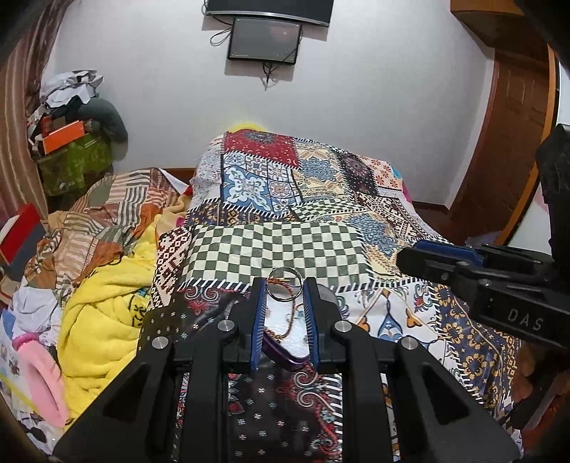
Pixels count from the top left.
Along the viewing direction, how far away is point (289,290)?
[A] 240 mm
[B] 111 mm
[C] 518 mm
A
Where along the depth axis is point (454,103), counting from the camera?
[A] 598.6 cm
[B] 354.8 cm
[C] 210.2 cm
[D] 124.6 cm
D
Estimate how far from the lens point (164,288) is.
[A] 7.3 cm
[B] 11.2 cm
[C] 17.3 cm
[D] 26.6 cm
D
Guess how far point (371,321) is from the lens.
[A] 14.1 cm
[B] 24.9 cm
B
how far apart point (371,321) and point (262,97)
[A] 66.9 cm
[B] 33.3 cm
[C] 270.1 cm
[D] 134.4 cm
D
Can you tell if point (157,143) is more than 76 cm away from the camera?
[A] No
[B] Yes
B
